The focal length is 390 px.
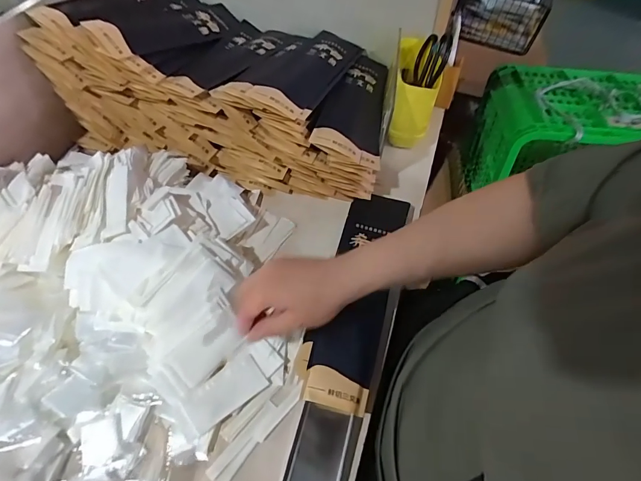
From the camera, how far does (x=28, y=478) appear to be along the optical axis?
1.233 feet

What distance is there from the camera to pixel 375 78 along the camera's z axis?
64.0cm

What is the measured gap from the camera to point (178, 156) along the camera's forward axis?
22.87 inches

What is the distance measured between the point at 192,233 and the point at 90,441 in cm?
24.3

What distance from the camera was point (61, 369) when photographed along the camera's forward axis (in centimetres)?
41.1

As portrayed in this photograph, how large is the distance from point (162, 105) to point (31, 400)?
40.1 cm

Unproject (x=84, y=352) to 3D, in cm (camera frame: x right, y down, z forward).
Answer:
(-25.8, 12.2, 42.3)

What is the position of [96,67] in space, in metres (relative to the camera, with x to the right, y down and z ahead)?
(-0.316, -0.244, 0.547)

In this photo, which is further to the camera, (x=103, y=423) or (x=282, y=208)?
(x=282, y=208)

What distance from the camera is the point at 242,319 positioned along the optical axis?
37.9 cm

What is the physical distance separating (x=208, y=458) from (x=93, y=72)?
1.739 feet

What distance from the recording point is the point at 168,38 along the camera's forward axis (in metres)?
0.63

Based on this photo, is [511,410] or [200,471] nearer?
[511,410]

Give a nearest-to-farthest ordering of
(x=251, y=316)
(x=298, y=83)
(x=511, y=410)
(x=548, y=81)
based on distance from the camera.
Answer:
(x=511, y=410), (x=251, y=316), (x=298, y=83), (x=548, y=81)

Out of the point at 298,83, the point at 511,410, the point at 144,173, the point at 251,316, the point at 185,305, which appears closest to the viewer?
the point at 511,410

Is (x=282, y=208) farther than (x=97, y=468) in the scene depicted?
Yes

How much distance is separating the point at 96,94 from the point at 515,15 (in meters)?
0.68

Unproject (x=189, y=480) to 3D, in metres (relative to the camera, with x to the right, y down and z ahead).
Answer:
(-0.132, 0.241, 0.390)

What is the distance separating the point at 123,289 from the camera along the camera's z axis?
445 millimetres

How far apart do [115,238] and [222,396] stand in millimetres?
223

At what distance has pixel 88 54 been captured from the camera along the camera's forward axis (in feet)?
1.76

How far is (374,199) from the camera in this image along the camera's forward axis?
1.858 ft

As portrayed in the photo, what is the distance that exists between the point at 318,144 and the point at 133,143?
1.045 feet
